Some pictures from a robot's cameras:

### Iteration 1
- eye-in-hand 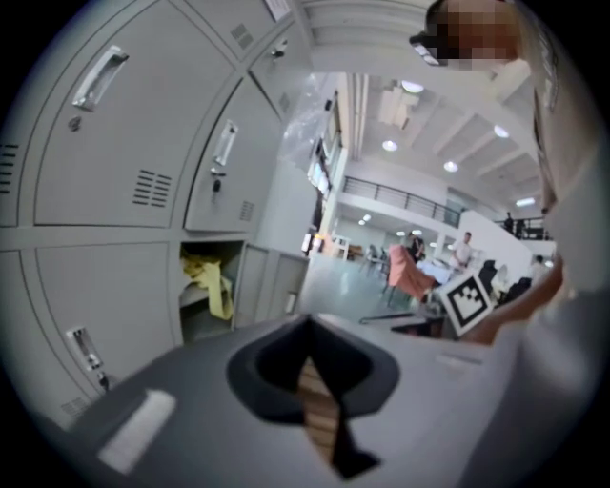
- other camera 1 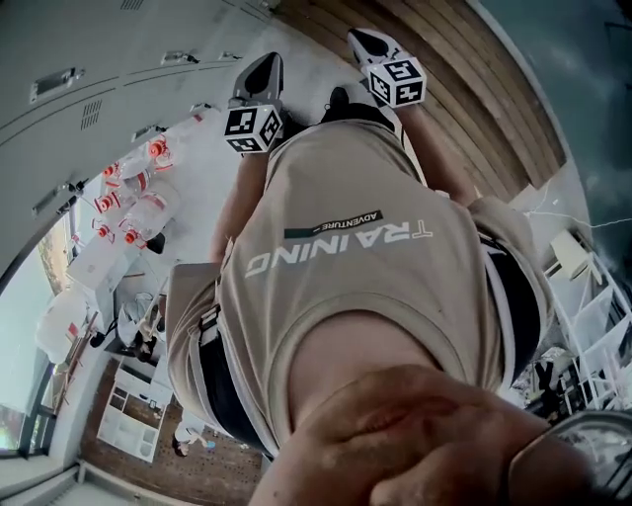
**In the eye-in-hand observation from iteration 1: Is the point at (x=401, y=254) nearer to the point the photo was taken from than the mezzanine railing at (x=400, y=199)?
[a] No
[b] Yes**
b

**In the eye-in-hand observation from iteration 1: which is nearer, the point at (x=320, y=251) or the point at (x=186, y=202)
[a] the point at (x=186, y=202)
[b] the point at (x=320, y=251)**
a


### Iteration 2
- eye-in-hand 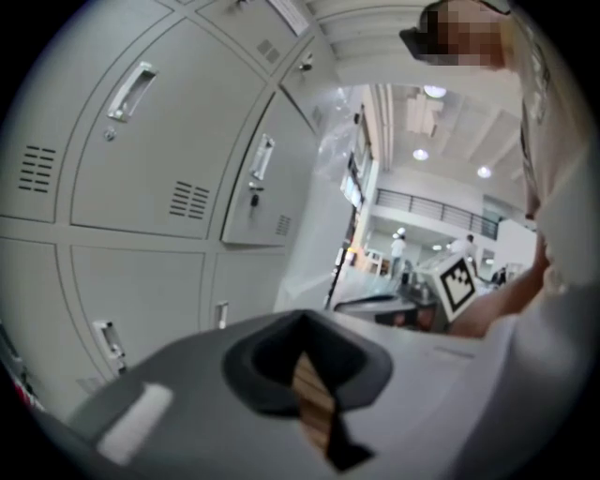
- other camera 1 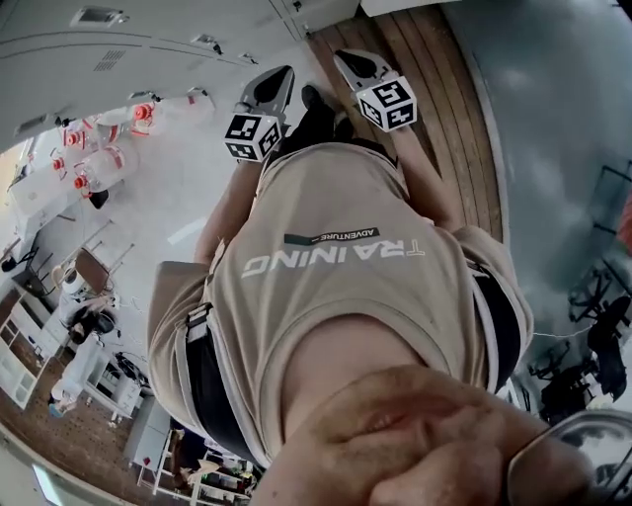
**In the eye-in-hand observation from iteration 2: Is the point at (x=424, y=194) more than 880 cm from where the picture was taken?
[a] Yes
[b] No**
b

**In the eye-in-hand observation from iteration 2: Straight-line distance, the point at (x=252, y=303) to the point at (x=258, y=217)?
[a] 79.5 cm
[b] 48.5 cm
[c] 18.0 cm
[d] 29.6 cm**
d

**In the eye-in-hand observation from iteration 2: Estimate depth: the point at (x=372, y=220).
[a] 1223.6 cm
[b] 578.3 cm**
b

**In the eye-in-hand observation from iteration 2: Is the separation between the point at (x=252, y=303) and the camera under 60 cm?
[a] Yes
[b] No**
a

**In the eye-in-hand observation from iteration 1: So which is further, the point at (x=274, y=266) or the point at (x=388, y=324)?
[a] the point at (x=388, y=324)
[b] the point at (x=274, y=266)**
b

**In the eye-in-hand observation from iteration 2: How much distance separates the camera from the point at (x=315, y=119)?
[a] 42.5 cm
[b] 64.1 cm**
a

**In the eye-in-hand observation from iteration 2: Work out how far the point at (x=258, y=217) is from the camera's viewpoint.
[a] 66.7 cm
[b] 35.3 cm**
b

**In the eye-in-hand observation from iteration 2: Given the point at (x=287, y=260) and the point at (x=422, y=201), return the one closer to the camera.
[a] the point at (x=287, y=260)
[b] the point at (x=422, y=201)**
a

